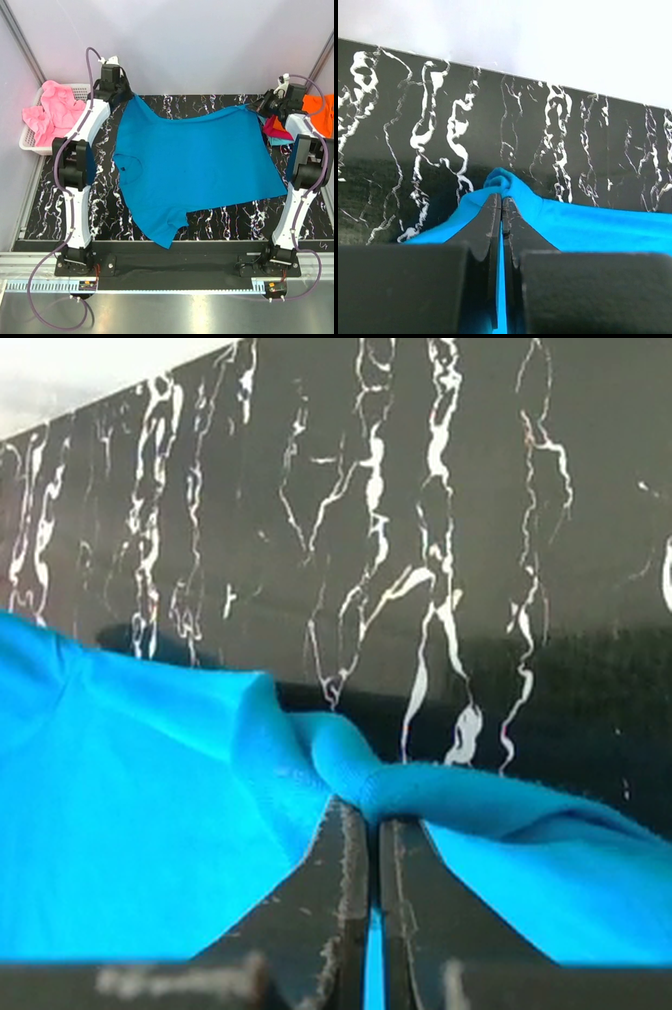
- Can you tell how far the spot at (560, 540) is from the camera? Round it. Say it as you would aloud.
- Eleven inches.
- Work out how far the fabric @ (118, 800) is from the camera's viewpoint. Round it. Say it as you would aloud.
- Seventeen inches.
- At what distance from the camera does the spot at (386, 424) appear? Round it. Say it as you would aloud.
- Thirteen inches.
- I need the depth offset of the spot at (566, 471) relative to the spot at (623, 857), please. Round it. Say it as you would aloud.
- Three inches.
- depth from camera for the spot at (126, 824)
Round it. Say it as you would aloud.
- Seventeen inches.
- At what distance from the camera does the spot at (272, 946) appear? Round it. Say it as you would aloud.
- Three inches.
